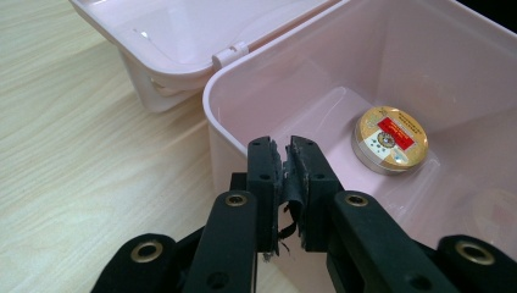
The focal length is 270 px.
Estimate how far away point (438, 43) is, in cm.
22.3
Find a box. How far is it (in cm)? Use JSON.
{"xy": [415, 56], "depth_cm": 24.2}
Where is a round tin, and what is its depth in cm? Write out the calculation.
Location: (390, 147)
Opposite edges: (363, 115), (414, 166)
Span in pixels = √((414 - 363)² + (166 - 115)²) = 72 px
True span ≈ 6.7 cm
Distance from the camera = focal length · true span / span in pixels = 270 · 6.7 / 72 = 25.1 cm
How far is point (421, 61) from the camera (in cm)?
24.1
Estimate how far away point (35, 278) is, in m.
0.19
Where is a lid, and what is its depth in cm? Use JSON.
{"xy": [171, 33], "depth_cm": 19.3}
